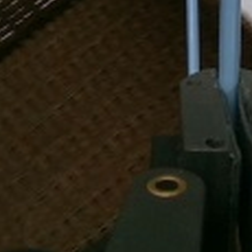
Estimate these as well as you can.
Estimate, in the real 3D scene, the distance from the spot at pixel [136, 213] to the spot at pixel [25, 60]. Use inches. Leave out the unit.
14.4

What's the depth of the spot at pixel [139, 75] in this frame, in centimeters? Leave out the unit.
37.8

